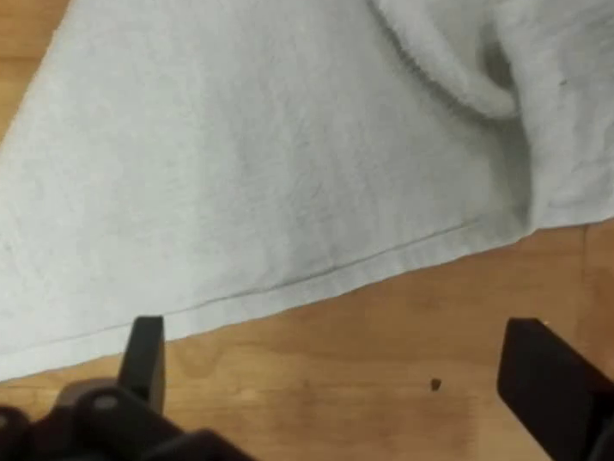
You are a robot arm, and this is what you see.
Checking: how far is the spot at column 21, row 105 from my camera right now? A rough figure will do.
267 millimeters

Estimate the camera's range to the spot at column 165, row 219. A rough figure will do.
285 millimeters

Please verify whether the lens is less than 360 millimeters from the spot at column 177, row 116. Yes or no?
yes

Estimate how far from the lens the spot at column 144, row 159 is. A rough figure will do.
278 millimeters

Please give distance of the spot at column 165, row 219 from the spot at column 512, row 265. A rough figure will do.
162 millimeters

